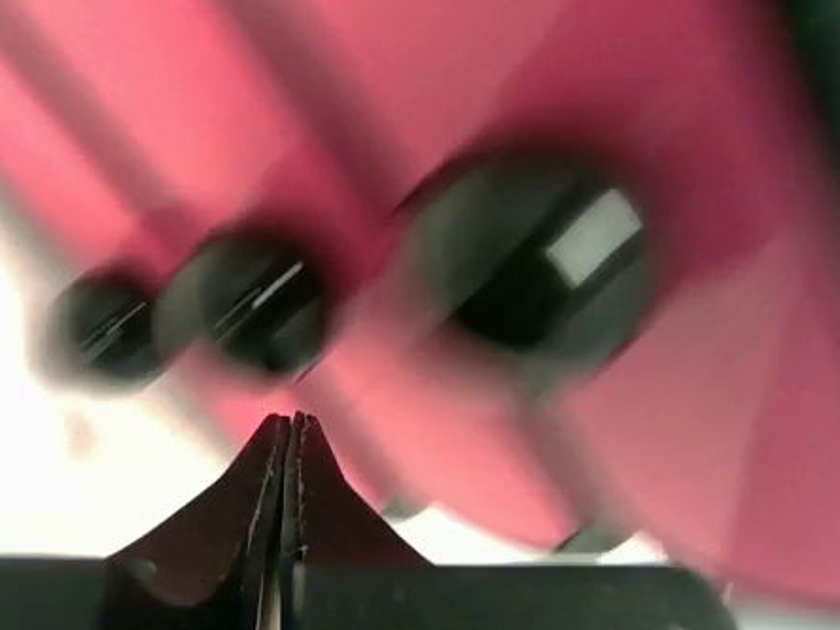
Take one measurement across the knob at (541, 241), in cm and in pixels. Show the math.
Physical size ≈ 2.3 cm
Opposite edges: (474, 337), (594, 167)
Size in pixels = √((594 - 474)² + (337 - 167)²) = 208 px
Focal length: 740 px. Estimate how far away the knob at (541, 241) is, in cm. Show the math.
Depth = focal length · physical size / size in pixels = 740 · 2.3 / 208 = 8.2 cm
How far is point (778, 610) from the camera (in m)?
0.126
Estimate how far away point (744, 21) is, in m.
0.068
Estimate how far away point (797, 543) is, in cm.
11.2
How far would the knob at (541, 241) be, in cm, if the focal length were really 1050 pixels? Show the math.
Depth = focal length · physical size / size in pixels = 1050 · 2.3 / 208 = 11.6 cm
